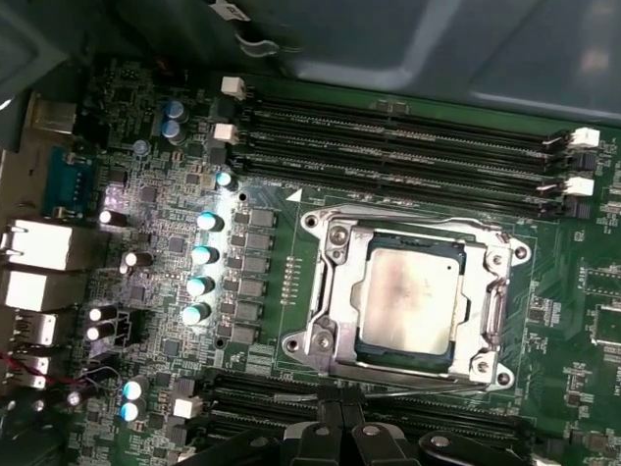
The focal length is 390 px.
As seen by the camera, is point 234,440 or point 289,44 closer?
point 234,440

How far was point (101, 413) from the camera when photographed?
172 mm

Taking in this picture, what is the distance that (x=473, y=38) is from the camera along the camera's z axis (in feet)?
0.43

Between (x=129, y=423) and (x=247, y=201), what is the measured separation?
0.11m

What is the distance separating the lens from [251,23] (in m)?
0.15

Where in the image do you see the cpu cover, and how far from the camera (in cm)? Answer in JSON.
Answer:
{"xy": [338, 283], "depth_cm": 16.7}

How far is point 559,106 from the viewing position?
168 mm

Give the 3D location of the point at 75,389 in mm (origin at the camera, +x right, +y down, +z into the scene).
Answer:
(-100, 67, 162)

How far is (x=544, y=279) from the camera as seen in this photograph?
0.565ft

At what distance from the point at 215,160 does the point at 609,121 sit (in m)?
0.17

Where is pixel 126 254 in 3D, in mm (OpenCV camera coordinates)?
(-83, 10, 173)

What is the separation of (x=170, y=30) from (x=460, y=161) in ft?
0.43

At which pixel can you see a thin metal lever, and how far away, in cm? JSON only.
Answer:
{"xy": [398, 394], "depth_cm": 16.9}

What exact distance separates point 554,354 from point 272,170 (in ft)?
0.49

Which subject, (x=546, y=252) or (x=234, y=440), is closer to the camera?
(x=234, y=440)

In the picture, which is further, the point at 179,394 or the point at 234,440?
the point at 179,394

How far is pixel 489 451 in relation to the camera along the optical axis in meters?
0.10

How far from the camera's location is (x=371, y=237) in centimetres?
16.7

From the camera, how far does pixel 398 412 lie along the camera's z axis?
0.544ft
